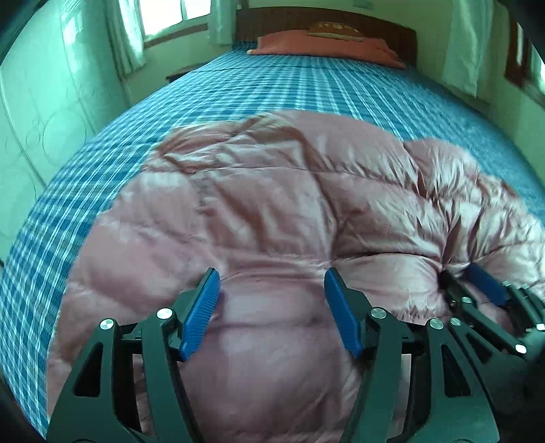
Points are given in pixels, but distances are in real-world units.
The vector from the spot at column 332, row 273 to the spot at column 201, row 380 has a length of 0.09 m.
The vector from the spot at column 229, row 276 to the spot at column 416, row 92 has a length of 0.82 m.
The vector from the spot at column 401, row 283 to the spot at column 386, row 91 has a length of 0.60 m.
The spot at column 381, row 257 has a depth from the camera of 0.13 m.
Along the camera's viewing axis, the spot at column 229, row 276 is 0.13 m out.
